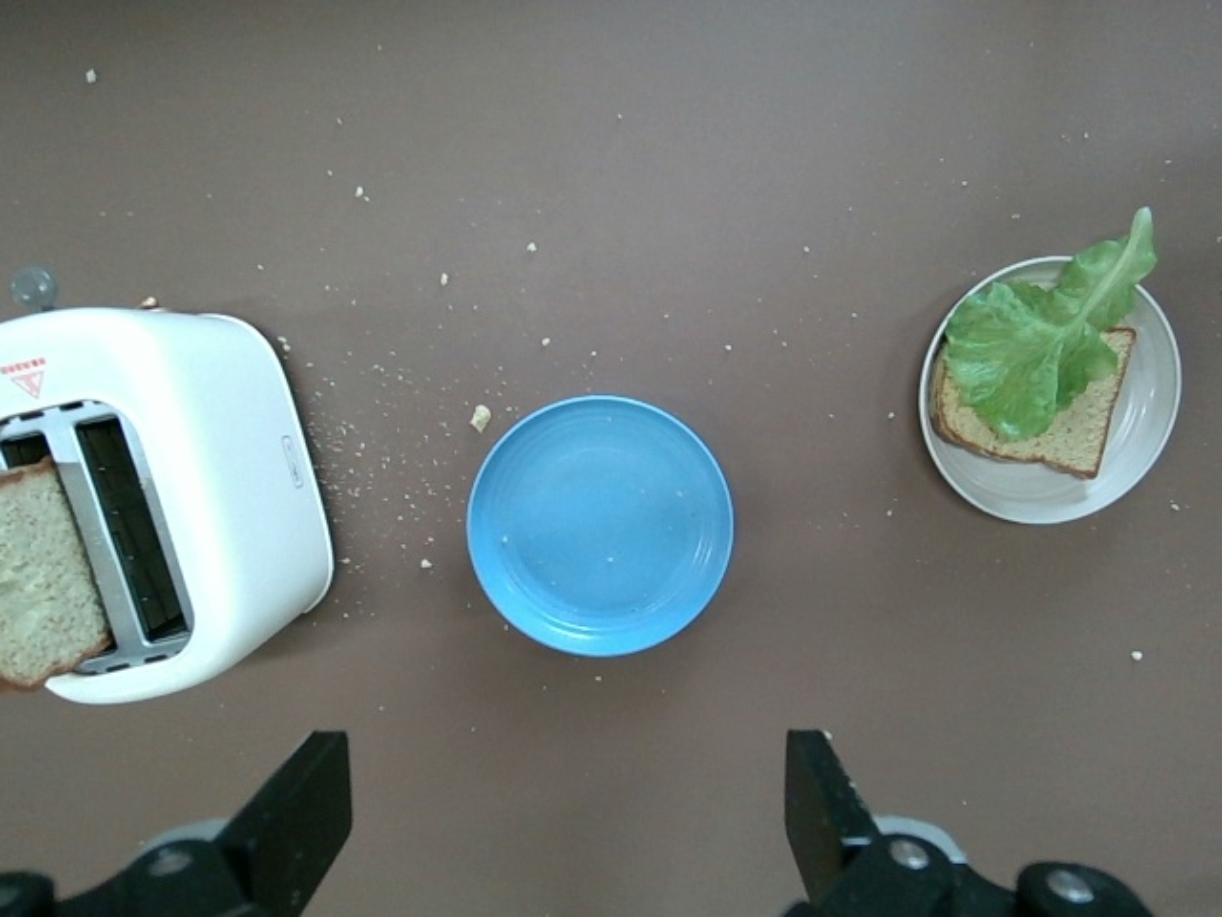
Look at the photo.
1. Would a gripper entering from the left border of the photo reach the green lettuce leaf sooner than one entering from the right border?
no
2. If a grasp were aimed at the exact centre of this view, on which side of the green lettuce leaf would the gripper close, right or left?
left
